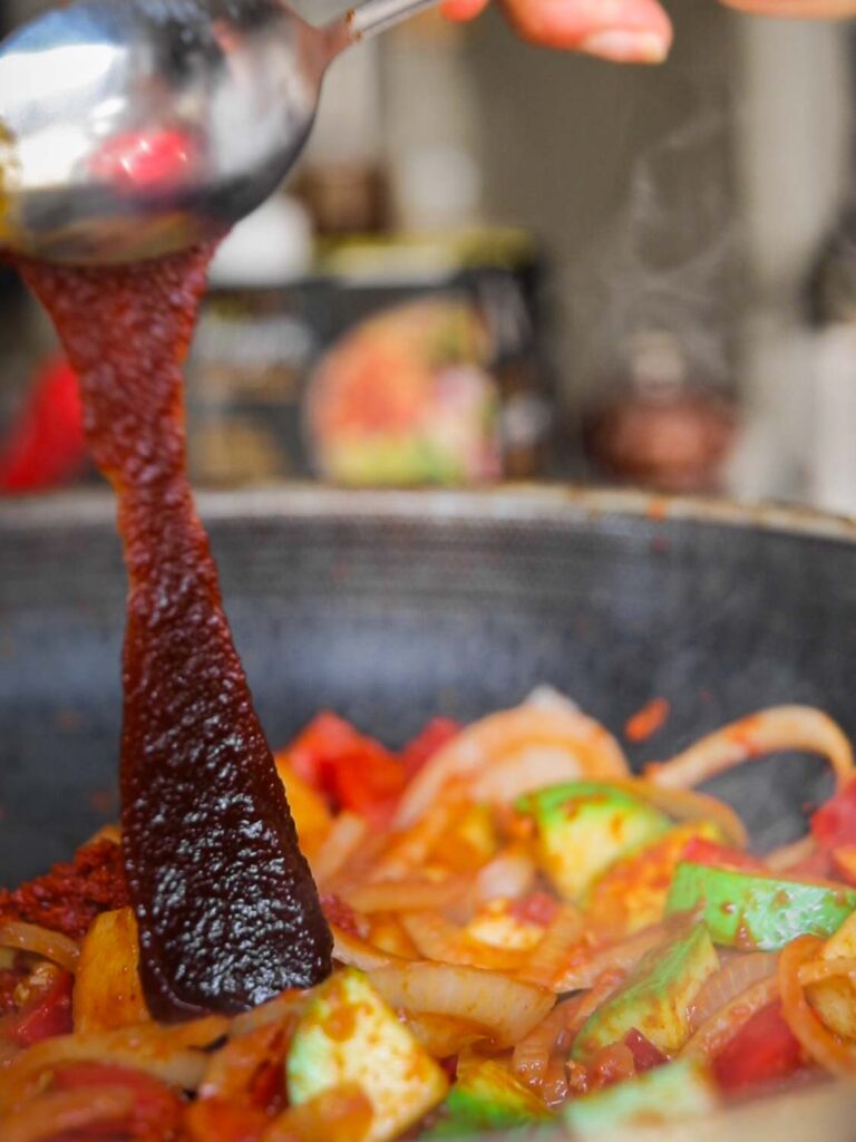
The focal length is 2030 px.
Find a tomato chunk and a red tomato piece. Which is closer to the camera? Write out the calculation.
Tomato chunk: at (145, 1093), depth ≈ 35.5 cm
Red tomato piece: at (348, 767), depth ≈ 48.7 cm
Compare the depths: 35.5 < 48.7
Closer: tomato chunk
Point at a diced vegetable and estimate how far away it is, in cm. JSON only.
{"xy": [587, 829], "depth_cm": 44.6}
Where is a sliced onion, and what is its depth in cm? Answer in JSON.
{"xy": [517, 752], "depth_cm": 48.1}
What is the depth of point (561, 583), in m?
0.512
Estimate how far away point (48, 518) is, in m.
0.522
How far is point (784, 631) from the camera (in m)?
0.479
